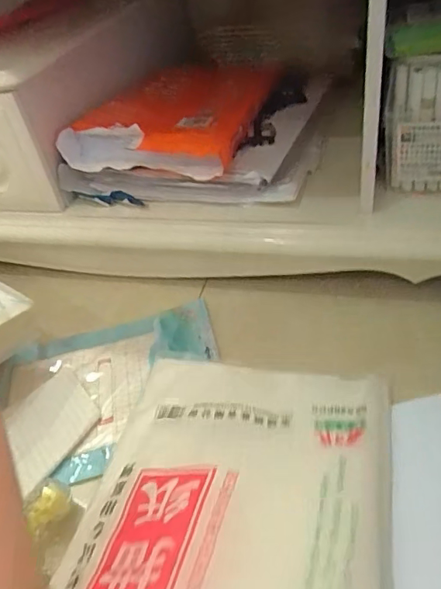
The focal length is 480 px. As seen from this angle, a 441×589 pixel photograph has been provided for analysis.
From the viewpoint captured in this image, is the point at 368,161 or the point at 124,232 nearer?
the point at 368,161

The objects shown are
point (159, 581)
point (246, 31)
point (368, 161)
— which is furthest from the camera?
point (246, 31)

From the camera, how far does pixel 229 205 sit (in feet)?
2.050

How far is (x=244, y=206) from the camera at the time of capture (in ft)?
2.021

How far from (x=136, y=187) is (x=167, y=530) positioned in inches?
16.99

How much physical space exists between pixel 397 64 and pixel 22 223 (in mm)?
532

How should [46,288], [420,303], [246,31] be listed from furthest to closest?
[246,31], [46,288], [420,303]

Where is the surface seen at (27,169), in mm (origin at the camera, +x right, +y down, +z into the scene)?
(-253, -165, 645)

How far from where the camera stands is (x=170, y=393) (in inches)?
21.31

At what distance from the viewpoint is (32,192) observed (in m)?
0.665

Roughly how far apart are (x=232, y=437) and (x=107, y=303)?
1.065 feet

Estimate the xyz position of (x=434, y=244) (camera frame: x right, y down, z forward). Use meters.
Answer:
(0.244, -0.057, 0.537)

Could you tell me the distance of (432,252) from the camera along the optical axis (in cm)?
54.1

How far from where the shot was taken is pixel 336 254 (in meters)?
0.576

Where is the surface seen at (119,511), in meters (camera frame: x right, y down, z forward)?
(-0.085, 0.184, 0.433)

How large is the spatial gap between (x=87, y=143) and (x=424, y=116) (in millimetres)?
415

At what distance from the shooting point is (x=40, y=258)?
74.9cm

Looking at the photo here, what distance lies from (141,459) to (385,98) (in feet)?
1.499

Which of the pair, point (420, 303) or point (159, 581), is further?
point (420, 303)

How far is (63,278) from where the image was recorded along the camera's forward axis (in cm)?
75.8

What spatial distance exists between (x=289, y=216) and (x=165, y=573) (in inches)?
15.41

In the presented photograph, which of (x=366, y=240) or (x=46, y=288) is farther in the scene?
(x=46, y=288)

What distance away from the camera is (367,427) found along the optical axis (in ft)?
1.482
